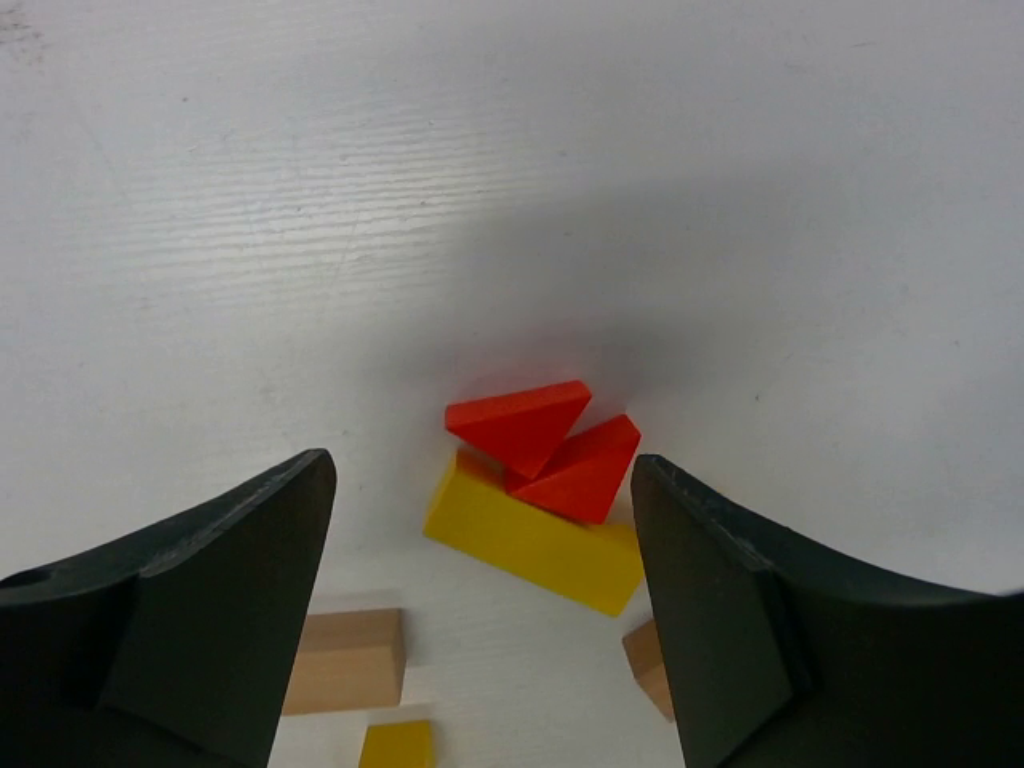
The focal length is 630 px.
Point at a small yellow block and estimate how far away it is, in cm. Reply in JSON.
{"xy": [404, 744], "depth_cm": 24.0}
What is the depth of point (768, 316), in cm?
21.7
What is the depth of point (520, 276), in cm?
21.0
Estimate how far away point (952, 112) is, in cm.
20.4
